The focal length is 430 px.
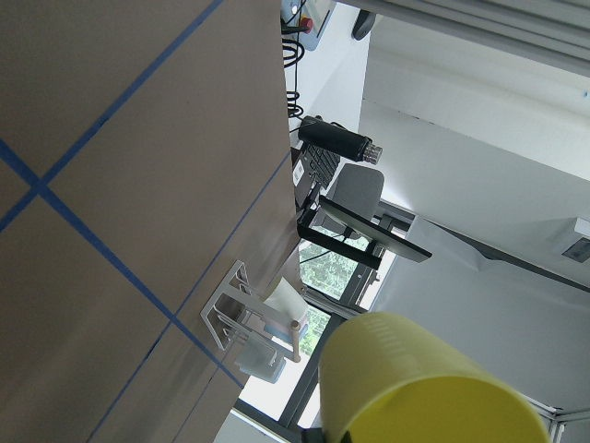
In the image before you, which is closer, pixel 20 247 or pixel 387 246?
pixel 20 247

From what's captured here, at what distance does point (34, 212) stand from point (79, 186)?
0.05m

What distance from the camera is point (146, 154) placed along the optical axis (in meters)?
0.47

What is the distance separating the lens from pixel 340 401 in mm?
201

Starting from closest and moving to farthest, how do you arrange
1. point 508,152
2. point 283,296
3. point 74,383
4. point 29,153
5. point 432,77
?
point 29,153
point 74,383
point 283,296
point 508,152
point 432,77

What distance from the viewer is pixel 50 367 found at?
47.3 centimetres

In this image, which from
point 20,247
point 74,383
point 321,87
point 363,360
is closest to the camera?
point 363,360

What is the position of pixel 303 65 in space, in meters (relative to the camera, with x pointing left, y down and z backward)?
(-0.020, -0.373, -1.013)

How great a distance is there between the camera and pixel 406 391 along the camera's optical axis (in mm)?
274

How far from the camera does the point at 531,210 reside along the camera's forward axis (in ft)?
8.10

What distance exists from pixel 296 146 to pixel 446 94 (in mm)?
1539

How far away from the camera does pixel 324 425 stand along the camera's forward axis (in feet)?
0.69

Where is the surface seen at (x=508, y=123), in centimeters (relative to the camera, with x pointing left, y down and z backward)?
(-113.2, -53.6, -227.6)

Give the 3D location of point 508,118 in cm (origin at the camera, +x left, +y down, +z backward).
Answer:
(-113.8, -56.3, -228.9)

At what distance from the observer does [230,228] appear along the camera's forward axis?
0.76 m

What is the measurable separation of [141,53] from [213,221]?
32.5cm

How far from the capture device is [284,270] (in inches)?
48.57

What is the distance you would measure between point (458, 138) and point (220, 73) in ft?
6.65

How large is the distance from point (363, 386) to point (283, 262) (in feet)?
3.27

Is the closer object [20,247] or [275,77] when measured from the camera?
[20,247]

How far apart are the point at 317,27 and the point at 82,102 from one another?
2.202 ft

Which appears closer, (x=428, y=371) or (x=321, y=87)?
(x=428, y=371)

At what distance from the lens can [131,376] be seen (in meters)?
0.65
